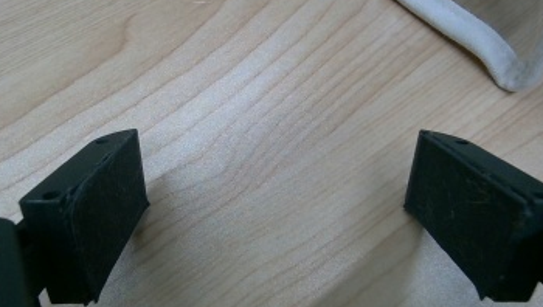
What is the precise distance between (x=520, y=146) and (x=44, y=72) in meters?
0.168

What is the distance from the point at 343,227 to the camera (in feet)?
0.330

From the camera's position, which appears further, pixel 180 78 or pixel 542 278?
pixel 180 78

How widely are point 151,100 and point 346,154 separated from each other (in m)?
0.069

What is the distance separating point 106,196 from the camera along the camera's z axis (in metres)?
0.071

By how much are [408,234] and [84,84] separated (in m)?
0.118

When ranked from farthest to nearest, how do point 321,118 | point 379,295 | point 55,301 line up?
1. point 321,118
2. point 379,295
3. point 55,301

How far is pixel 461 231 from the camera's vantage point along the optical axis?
7.7cm

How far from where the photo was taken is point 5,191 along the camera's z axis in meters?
0.098

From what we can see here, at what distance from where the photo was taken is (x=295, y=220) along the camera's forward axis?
0.100 meters

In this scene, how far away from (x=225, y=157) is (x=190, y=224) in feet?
0.078

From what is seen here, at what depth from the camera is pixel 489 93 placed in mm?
125

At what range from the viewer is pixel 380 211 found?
0.340ft

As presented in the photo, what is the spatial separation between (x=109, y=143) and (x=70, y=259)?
2.9 cm

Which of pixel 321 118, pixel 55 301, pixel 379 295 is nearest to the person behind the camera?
pixel 55 301

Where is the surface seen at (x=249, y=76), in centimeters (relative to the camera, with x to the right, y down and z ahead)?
(-0.8, -2.8, 12.1)

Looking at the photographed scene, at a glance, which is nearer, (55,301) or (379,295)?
(55,301)

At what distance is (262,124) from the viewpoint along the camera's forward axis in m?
0.113

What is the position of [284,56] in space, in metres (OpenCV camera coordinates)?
(0.005, -0.036, 0.126)

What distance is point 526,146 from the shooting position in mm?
117

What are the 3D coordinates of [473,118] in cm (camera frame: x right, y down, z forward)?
(7.0, -1.2, 12.0)

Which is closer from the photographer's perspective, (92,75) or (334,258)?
(334,258)

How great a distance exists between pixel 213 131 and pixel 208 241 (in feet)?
0.119
